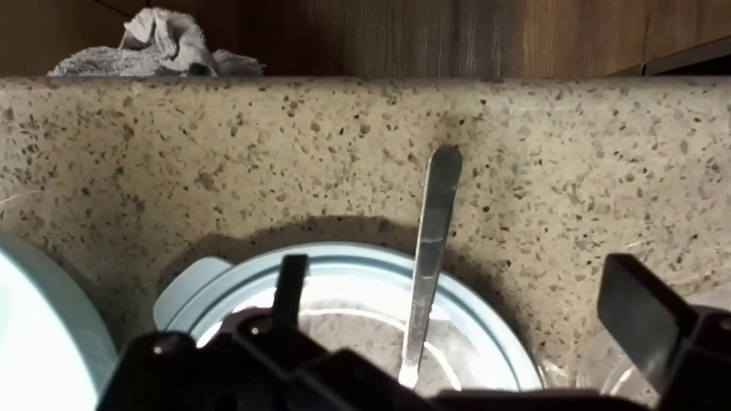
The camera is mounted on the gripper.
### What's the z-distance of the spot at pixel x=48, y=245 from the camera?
0.249 m.

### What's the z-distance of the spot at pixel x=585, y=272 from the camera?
0.238 m.

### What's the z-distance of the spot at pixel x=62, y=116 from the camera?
0.242 m.

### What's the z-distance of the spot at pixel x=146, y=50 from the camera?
0.336 m.

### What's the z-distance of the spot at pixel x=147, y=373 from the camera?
0.097 m.

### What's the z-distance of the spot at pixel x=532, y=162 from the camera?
0.234 m.

